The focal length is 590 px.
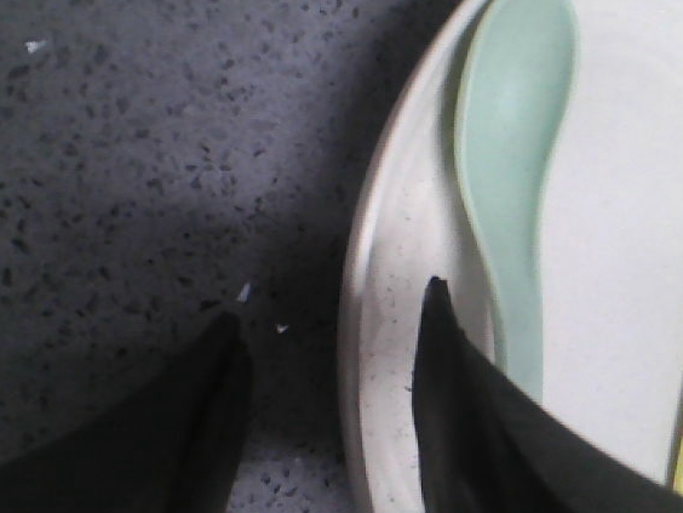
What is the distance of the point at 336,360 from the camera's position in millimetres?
152

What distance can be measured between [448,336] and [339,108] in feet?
0.218

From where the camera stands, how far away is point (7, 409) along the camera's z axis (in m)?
0.118

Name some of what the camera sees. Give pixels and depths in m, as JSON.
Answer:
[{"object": "spoon", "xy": [516, 124], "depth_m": 0.148}]

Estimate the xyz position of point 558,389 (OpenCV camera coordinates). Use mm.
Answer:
(69, 42, 190)

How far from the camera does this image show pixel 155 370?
0.131 m

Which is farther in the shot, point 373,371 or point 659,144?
point 659,144

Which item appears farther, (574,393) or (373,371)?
(574,393)

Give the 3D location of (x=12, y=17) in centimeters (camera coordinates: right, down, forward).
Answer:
(-6.3, -4.6, 11.3)

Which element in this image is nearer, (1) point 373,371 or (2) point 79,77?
(2) point 79,77

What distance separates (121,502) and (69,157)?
0.078 metres

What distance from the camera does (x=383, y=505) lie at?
15.4 cm

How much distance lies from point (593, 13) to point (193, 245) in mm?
138

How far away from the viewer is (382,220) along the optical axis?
0.149 m

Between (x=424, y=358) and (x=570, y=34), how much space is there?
92mm

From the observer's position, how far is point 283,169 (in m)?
0.141

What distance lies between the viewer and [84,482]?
68 mm

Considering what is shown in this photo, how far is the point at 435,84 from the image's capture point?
14.5 cm
